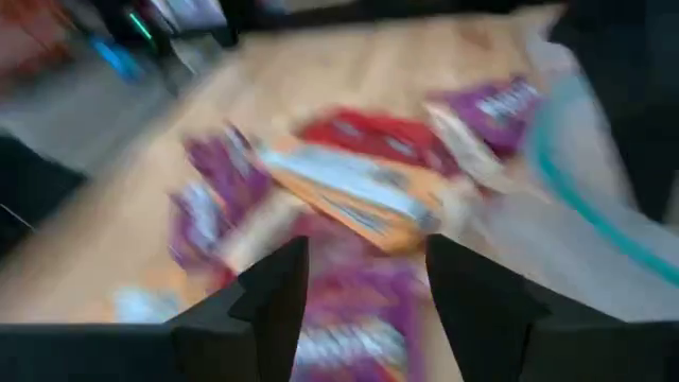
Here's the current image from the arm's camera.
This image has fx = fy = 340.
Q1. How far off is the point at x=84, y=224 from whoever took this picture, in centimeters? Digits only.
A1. 28.7

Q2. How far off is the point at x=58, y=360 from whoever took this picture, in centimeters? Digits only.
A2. 3.5

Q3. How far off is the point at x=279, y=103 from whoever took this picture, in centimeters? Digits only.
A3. 37.3

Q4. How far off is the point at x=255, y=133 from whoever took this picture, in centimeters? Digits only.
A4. 33.7

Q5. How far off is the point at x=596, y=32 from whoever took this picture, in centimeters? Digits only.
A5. 11.7

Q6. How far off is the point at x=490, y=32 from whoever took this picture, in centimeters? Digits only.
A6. 39.6

